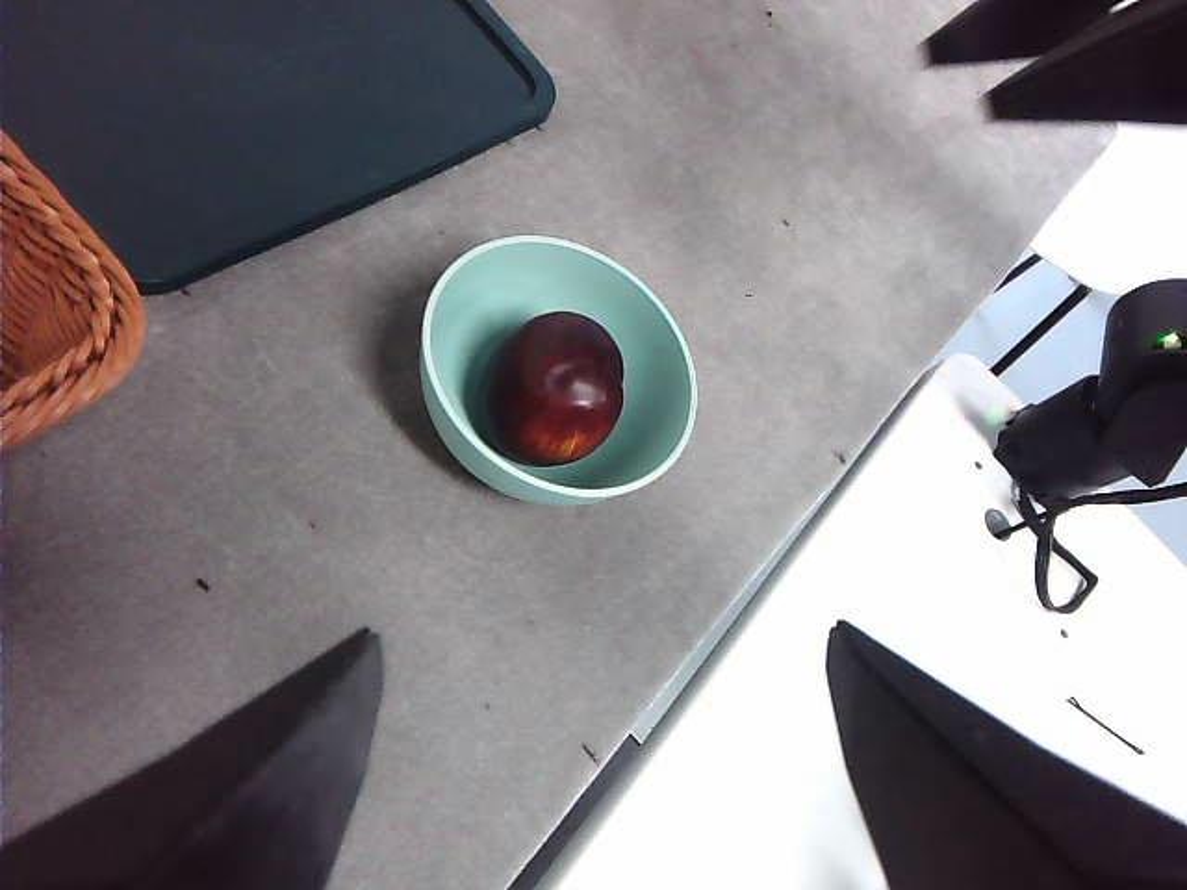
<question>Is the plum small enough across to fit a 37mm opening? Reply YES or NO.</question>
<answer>NO.</answer>
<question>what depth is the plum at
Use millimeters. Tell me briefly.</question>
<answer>It's 339mm away.</answer>
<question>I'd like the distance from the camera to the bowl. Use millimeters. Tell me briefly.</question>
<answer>That's 361mm.</answer>
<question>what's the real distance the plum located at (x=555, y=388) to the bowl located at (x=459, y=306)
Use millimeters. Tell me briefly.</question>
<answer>I get 60mm.</answer>
